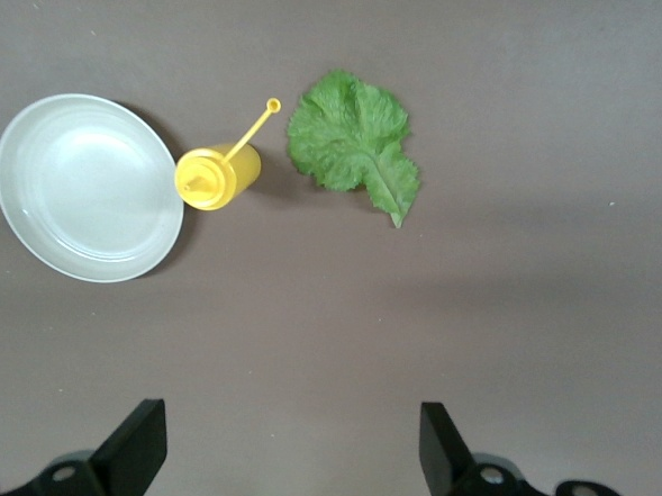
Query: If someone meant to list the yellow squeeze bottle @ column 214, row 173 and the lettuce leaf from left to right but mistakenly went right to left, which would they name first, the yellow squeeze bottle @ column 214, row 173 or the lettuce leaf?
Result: The lettuce leaf
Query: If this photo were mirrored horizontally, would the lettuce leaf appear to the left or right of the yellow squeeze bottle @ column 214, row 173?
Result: Left
